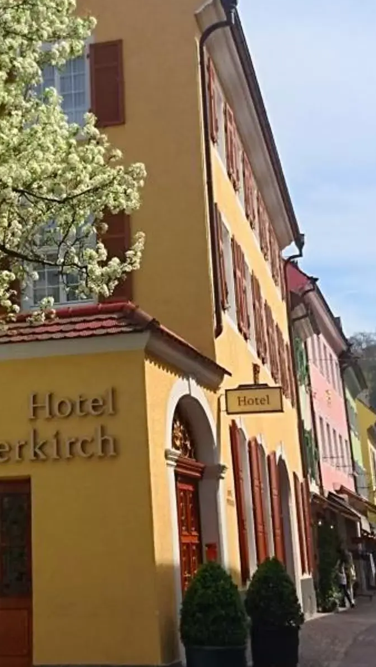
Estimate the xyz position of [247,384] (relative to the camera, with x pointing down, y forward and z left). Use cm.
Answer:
(83, 1697, -96)

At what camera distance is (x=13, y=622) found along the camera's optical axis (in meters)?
11.8

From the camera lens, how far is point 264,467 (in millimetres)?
19929

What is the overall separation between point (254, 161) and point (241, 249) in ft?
14.6

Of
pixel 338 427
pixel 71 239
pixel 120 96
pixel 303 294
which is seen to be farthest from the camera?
pixel 338 427

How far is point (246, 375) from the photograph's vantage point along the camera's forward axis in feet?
59.9

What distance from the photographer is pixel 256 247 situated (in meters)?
22.3

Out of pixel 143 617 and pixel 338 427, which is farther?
pixel 338 427

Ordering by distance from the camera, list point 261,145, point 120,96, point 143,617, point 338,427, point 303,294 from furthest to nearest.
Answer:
point 338,427 > point 303,294 > point 261,145 > point 120,96 > point 143,617

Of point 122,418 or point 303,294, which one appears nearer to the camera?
point 122,418

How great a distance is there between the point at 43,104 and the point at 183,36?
9126 millimetres

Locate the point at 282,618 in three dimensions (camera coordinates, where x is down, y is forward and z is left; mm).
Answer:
(3745, 13696, -1213)

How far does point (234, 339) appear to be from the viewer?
55.7ft

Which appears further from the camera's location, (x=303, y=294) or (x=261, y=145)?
(x=303, y=294)

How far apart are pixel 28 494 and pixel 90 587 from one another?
1376mm

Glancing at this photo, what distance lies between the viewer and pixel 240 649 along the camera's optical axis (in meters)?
11.0

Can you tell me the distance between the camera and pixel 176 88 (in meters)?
15.3

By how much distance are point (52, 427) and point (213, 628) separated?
2.83 m

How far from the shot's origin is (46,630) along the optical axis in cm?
1130

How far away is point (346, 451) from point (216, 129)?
2953 centimetres

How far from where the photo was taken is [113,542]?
11.3 m

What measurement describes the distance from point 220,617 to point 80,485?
210 cm

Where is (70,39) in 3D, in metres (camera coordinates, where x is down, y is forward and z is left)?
(-2.08, 6.98, 0.83)
